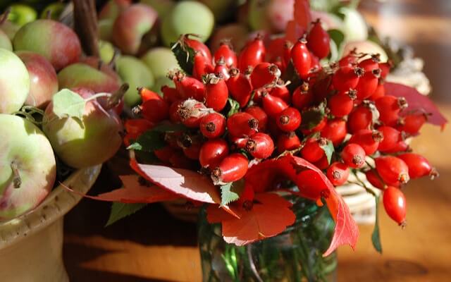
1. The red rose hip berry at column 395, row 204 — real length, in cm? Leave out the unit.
2.5
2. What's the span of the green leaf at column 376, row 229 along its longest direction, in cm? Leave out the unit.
3.5
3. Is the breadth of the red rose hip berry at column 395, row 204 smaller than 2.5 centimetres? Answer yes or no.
yes
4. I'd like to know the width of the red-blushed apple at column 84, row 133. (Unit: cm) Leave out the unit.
5.1
